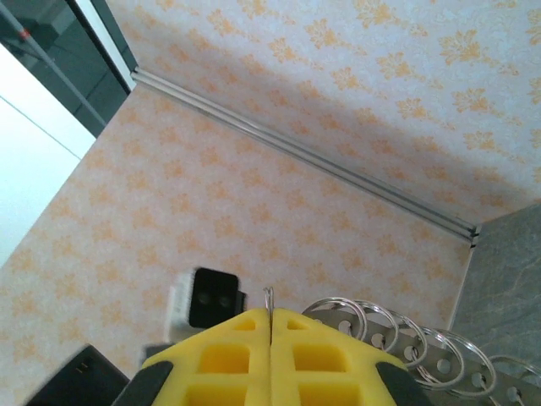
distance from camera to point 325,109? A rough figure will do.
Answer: 67 centimetres
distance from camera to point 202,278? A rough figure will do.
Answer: 23 centimetres
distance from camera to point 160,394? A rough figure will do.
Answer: 5 centimetres
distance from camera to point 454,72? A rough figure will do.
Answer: 46 centimetres
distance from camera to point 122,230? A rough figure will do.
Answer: 78 centimetres
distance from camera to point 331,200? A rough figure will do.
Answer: 83 centimetres
